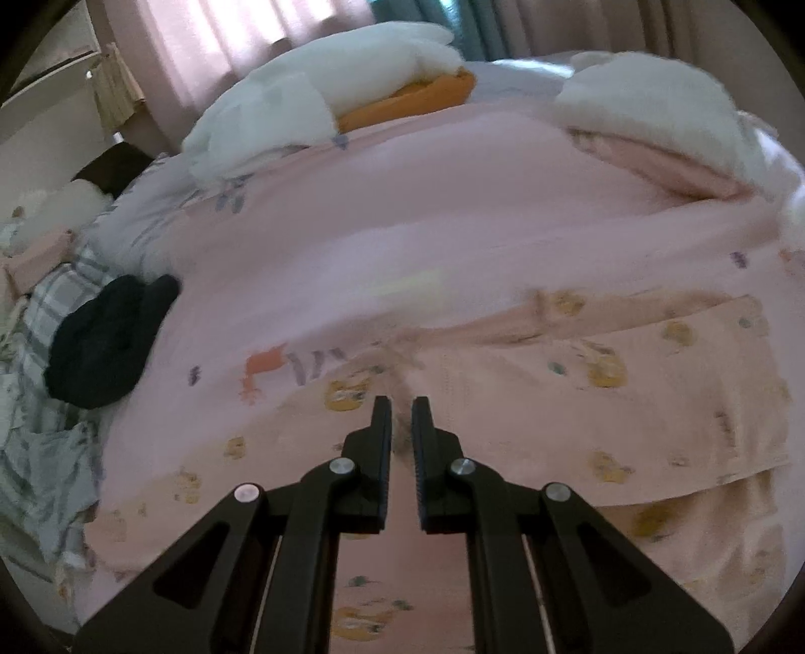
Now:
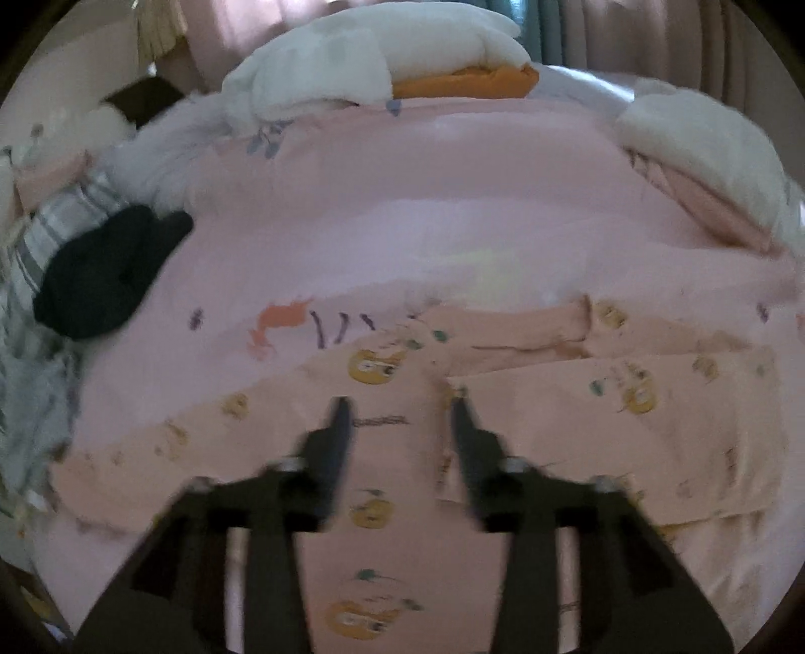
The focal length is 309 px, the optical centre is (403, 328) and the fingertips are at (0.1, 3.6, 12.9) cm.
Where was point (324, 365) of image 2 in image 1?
[303, 400]
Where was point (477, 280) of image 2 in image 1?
[431, 297]
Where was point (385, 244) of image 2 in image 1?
[347, 278]
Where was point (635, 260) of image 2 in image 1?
[588, 241]
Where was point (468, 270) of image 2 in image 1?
[423, 289]
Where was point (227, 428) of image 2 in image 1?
[230, 468]
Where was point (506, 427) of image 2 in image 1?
[472, 427]
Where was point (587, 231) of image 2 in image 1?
[536, 224]
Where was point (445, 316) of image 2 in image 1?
[404, 337]
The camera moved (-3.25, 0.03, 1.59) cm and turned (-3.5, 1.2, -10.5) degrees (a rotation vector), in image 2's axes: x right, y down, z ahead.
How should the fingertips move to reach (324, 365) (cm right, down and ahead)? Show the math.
Same point in image 1: (303, 400)
Lens distortion: too large to triangulate
Depth by eye ~ 20.6 cm
Right of the camera ~ -5.5 cm
Down from the camera ~ 2.5 cm
Offset = (right, down, depth) - fingertips = (-5.5, 2.5, 20.6) - (0.1, 3.6, 12.9) = (-5.6, -1.1, 7.7) cm
Is that point where the fingertips would close? no
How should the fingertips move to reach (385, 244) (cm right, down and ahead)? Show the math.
Same point in image 1: (347, 278)
Lens distortion: small
Corrected for the turn = (347, 278) rotated by (3.5, -1.2, 10.5) degrees = (352, 248)
Disparity in x = 352 - 385 = -33 px
Pixels from centre = 352 - 403 = -51 px
Depth = (focal length * move right - pixels from centre * move ahead) / disparity = (309 * (-3.25) - (-51) * 1.59) / (-33) = (-1004.25 - (-81.09)) / (-33) = -923.16 / (-33) = 28.0 cm
Right of the camera ~ -1.7 cm
Down from the camera ~ -7.9 cm
Offset = (right, down, depth) - fingertips = (-1.7, -7.9, 28.0) - (0.1, 3.6, 12.9) = (-1.8, -11.5, 15.1) cm
Is that point where the fingertips would close? no
